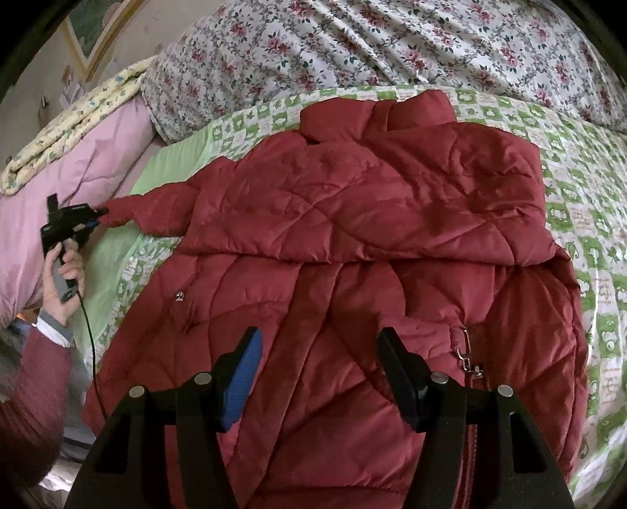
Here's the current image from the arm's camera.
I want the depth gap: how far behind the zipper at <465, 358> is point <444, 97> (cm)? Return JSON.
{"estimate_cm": 13.2}
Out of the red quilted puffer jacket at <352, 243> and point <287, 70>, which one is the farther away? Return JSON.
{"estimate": "point <287, 70>"}
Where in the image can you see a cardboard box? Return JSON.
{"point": null}
